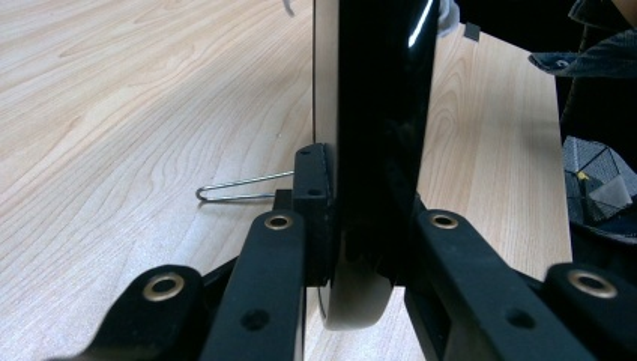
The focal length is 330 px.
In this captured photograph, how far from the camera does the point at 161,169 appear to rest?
0.209m

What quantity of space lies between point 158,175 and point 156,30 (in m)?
0.169

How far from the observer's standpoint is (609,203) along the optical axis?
1130mm

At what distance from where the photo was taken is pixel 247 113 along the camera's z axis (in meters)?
0.256

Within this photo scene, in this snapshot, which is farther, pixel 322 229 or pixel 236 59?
pixel 236 59

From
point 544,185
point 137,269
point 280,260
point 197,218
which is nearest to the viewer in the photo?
point 280,260

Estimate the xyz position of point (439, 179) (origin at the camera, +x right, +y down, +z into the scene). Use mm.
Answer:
(96, 0, 256)

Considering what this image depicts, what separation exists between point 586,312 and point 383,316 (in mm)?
138

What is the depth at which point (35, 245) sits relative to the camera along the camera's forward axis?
0.166 meters

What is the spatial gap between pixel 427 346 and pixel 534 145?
0.311m

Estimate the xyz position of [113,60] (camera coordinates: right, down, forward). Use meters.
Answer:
(-0.165, -0.097, 0.262)

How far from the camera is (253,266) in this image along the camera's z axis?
0.063m

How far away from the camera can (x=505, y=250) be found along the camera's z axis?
226mm

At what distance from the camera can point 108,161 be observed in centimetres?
20.4

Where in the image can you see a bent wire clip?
[241, 187]

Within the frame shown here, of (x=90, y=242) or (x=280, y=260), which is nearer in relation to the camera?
(x=280, y=260)

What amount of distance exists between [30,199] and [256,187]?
125mm

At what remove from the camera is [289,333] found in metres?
0.049
